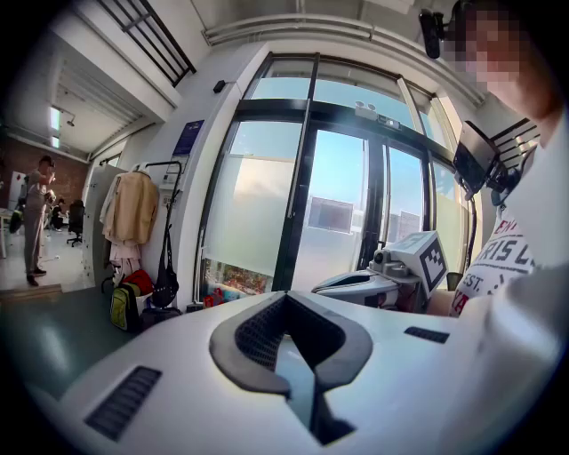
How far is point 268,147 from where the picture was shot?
1613 mm

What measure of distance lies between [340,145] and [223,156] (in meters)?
1.552

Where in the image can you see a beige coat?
[132, 208]

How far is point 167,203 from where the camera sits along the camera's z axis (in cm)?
124.0

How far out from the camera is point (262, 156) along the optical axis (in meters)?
1.604

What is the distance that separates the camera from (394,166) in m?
1.427

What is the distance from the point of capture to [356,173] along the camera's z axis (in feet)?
4.839

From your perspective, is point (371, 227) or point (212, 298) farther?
point (371, 227)

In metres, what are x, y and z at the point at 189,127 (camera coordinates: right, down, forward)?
(-1.232, -1.276, 1.274)

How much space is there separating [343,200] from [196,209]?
1.680 m

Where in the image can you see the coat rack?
(162,163)

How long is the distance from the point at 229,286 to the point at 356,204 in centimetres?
184.5

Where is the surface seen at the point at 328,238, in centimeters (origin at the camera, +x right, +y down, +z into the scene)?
(47.4, 13.7, 143.5)

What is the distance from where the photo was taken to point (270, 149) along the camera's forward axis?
5.276ft

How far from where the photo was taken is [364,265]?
1.372 metres

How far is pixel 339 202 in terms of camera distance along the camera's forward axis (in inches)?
57.37

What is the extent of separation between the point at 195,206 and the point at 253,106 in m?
1.648

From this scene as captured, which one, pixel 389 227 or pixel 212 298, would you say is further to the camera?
pixel 389 227

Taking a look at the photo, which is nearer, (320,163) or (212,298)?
(212,298)
